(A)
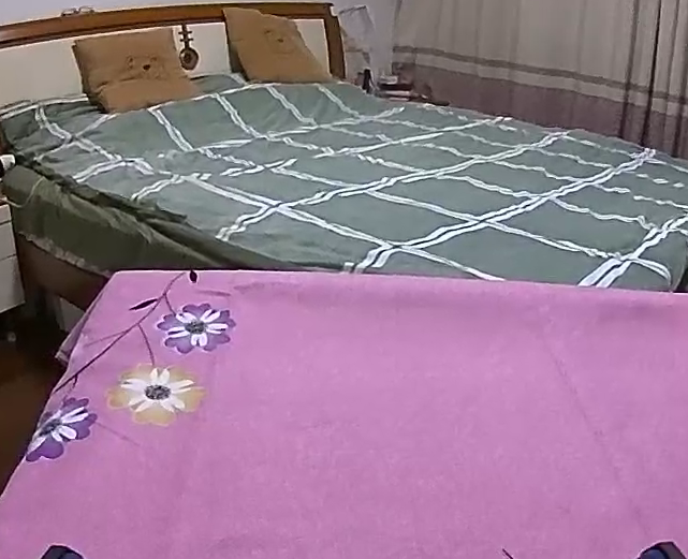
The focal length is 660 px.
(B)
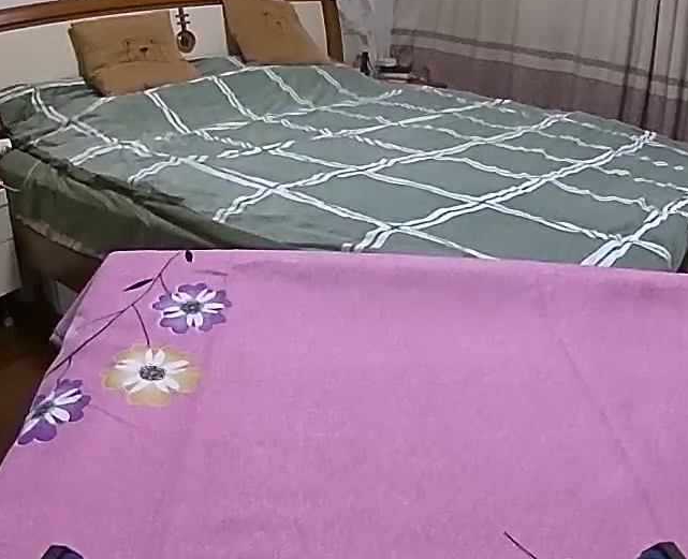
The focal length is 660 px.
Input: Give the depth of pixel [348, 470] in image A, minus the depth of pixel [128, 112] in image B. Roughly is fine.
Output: -5 ft.
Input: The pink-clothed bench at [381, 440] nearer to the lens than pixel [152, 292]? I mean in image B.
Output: Yes.
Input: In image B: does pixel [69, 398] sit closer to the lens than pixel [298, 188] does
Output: Yes.
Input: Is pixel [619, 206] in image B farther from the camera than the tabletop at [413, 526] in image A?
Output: Yes.
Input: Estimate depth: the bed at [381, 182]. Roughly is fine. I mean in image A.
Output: 6 ft.
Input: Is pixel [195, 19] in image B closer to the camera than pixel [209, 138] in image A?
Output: No.
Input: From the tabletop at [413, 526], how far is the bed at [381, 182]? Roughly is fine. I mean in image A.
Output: 5 ft.
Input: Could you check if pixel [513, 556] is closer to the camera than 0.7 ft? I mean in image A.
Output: No.
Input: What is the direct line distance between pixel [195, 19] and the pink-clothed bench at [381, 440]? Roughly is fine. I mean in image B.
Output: 9 ft.
